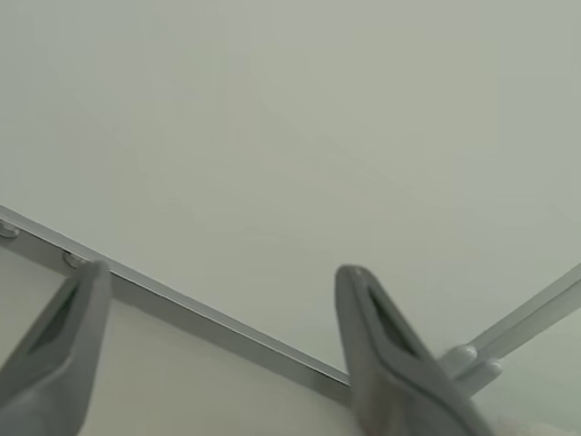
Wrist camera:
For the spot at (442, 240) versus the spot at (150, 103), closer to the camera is the spot at (150, 103).
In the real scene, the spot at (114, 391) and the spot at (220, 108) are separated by 37.5 cm, point to point.
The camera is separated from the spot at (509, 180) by 72.9 cm.
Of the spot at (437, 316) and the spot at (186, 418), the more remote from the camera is the spot at (437, 316).
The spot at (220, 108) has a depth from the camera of 61.9 cm.
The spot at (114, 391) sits 67.4 cm from the camera.
